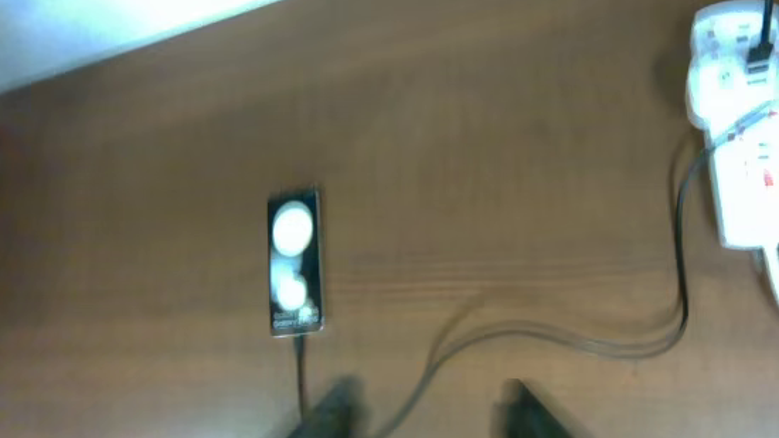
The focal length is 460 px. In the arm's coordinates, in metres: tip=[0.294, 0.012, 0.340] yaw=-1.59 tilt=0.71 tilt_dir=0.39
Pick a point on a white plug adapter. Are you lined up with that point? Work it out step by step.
White plug adapter: pixel (765, 197)
Where the gripper would land if lowered straight down: (562, 345)
Gap right in the image ~ 0.167 m
Gap up in the image ~ 0.118 m
Image right, in the arm's axes = (cos(yaw), sin(yaw)) = (cos(-1.59), sin(-1.59)) = (-0.019, -1.000)
Image up, in the arm's axes = (-sin(yaw), cos(yaw)) = (1.000, -0.019)
Move = gap right * image right + gap up * image up = 0.167 * (-0.019, -1.000) + 0.118 * (1.000, -0.019) = (0.115, -0.169) m
Target = tip + move = (0.294, 0.012) + (0.115, -0.169) = (0.409, -0.157) m
Length of the move = sqrt(0.115**2 + (-0.169)**2) = 0.204 m
Lined up (within 0.02 m)? 0.204 >= 0.02, so no
